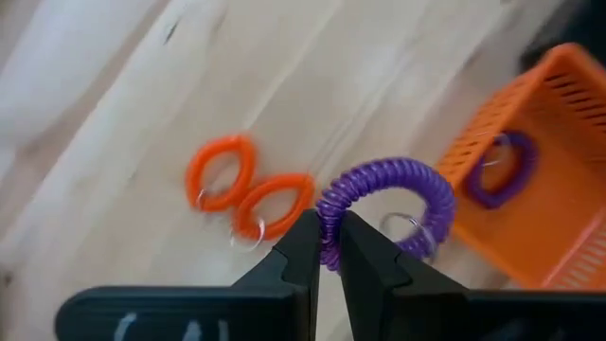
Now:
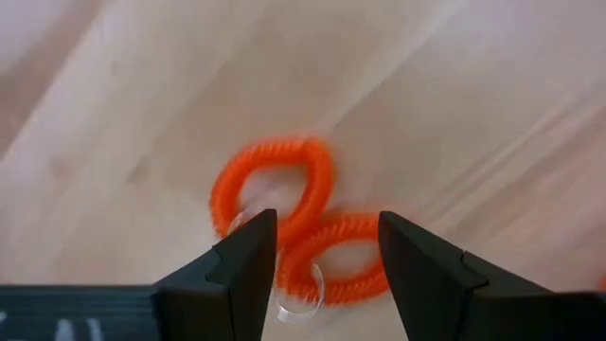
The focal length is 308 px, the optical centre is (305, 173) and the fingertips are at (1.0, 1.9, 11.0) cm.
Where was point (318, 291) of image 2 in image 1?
[260, 232]
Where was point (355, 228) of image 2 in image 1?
[274, 182]
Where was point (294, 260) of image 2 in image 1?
[241, 212]
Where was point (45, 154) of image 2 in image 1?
[71, 178]
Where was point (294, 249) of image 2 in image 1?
[240, 205]
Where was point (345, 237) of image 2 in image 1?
[269, 189]
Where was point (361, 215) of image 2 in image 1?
[277, 175]
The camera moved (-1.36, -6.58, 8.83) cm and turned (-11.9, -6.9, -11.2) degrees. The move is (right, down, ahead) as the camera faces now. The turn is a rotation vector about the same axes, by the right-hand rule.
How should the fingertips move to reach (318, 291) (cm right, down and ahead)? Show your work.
In image 1: (260, 232)
Lens distortion: small
With the camera's turn undone = (260, 232) rotated by (11.9, 6.9, 11.2) degrees = (294, 161)
Parallax in y = 161 - 291 = -130 px
Pixels from centre = 161 - 173 = -12 px
Depth = (focal length · move down - pixels from centre · move ahead) / parallax = (308 · (-6.58) - (-12) · 8.83) / (-130) = (-2026.64 - (-105.96)) / (-130) = -1920.68 / (-130) = 14.8 cm
Right of the camera = (x - centre x) · depth / focal length = (318 - 305) · 14.8 / 308 = 0.6 cm
Down from the camera = (y - centre y) · depth / focal length = (291 - 173) · 14.8 / 308 = 5.7 cm
From the fingertips = (right, down, depth) - fingertips = (0.6, 5.7, 14.8) - (1.0, 1.9, 11.0) = (-0.4, 3.8, 3.8) cm
Would the fingertips close on that exact spot? no
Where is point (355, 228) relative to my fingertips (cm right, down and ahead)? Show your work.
In image 1: (274, 182)
Lens distortion: small
With the camera's turn undone = (274, 182) rotated by (11.9, 6.9, 11.2) degrees = (316, 115)
Parallax in y = 115 - 228 = -113 px
Pixels from centre = 115 - 173 = -58 px
Depth = (focal length · move down - pixels from centre · move ahead) / parallax = (308 · (-6.58) - (-58) · 8.83) / (-113) = (-2026.64 - (-512.14)) / (-113) = -1514.5 / (-113) = 13.4 cm
Right of the camera = (x - centre x) · depth / focal length = (355 - 305) · 13.4 / 308 = 2.2 cm
Down from the camera = (y - centre y) · depth / focal length = (228 - 173) · 13.4 / 308 = 2.4 cm
From the fingertips = (right, down, depth) - fingertips = (2.2, 2.4, 13.4) - (1.0, 1.9, 11.0) = (1.2, 0.5, 2.4) cm
Would the fingertips close on that exact spot? no
